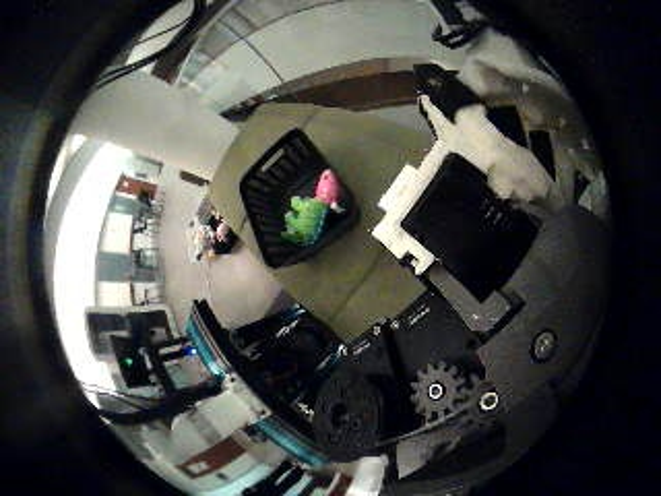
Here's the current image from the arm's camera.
Prompt: Give me the depth of the pink toy located at 329,187. Answer in m. Roughly is fine.
Response: I'd estimate 0.37 m.

Prompt: how far away is the green plush toy located at 304,222 from the camera in this shot
Answer in m. Roughly is fine.
Response: Close to 0.44 m.

Prompt: The point at 244,180 further away than the black slatted container located at 271,197?
Response: nope

Prompt: Assess if the point at 193,224 is at a larger distance from the camera than the point at 325,288.
Response: yep

Prompt: Camera-to-point at 219,240 range in m? Roughly is fine.
Response: About 1.37 m.

Prompt: How far does the camera sit from the point at 199,335 in m? Roughly is fine.
Response: It's about 0.34 m away.

Prompt: In this image, is the point at 250,269 over 2 m away from the camera?
Response: nope

Prompt: Range to the point at 193,234 in m? Roughly is fine.
Response: About 1.50 m from the camera.

